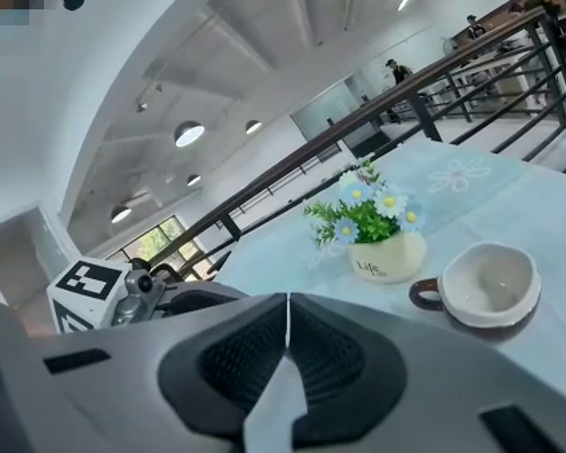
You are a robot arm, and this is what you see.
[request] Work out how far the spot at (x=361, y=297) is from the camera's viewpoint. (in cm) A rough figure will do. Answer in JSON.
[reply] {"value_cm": 33}
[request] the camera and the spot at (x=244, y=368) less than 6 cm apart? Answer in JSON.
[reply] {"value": false}
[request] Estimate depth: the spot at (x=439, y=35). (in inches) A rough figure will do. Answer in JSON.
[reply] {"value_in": 124}
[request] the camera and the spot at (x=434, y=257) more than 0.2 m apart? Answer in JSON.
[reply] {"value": true}
